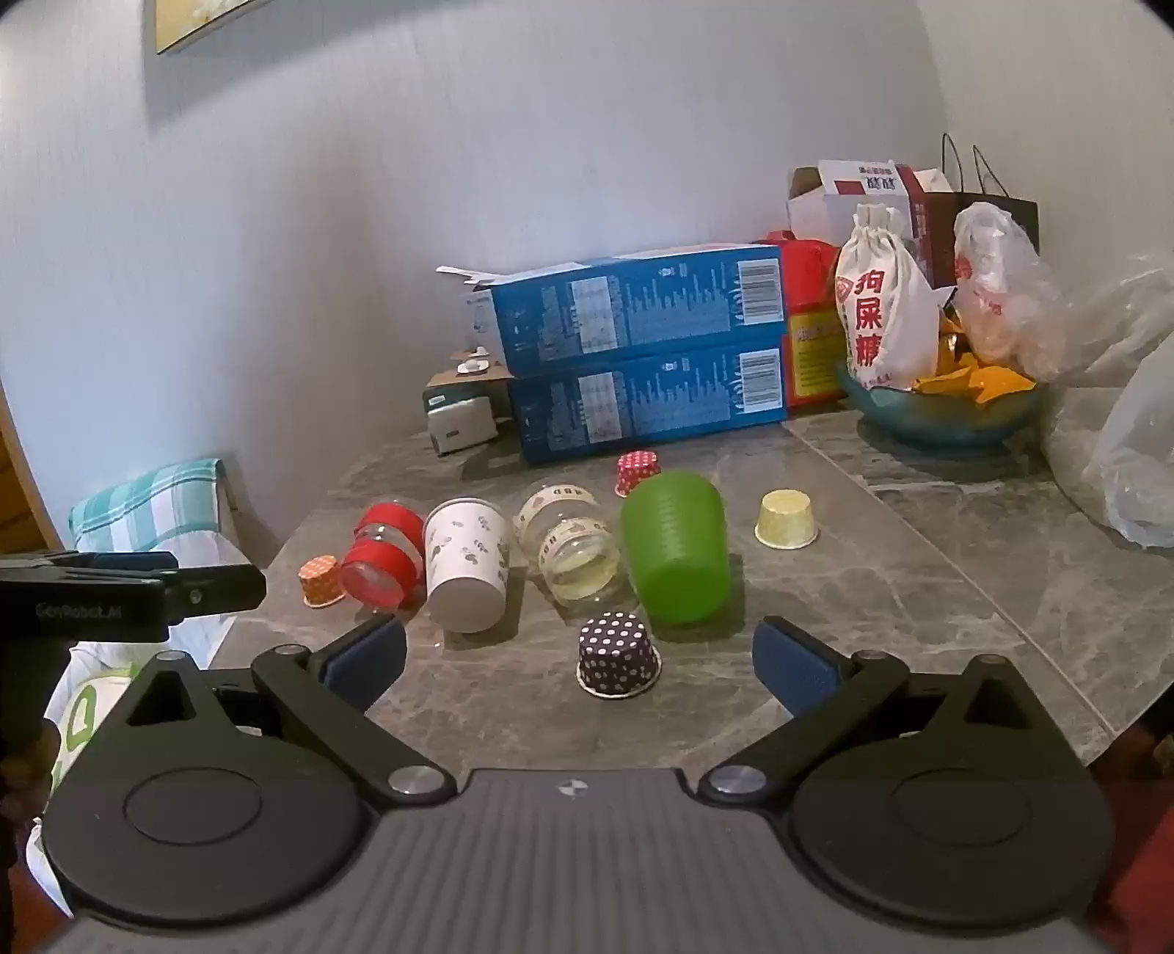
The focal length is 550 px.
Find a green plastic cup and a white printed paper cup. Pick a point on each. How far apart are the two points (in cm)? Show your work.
Green plastic cup: at (676, 547), depth ≈ 32.0 cm
White printed paper cup: at (467, 565), depth ≈ 35.1 cm
Offset in the image plane ≈ 13.1 cm
Depth offset = 35.1 - 32.0 = 3.1 cm
Total distance = √(offset in the image plane² + depth offset²) = √(13.1² + 3.1²) = 13.5 cm
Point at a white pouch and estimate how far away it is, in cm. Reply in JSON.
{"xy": [885, 293], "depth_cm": 44.1}
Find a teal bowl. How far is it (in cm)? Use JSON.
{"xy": [946, 414], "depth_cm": 40.6}
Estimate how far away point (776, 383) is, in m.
0.59
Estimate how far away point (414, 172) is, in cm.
68.7
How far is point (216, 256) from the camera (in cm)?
69.2
